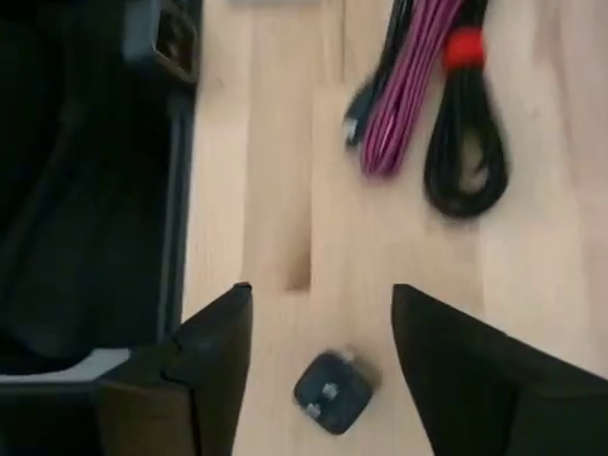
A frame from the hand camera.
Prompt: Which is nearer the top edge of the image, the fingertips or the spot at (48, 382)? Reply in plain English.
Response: The fingertips are nearer the top of the image than the spot at (48, 382).

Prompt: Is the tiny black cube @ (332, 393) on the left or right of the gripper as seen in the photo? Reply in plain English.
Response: To center on the tiny black cube @ (332, 393), the arm must translate right.

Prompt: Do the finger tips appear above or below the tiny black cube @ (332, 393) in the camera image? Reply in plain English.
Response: In the camera image, the finger tips are above the tiny black cube @ (332, 393).

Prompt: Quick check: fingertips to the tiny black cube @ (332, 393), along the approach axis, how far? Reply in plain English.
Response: The approach-axis offset between the TCP and the tiny black cube @ (332, 393) is 6.5 centimetres.

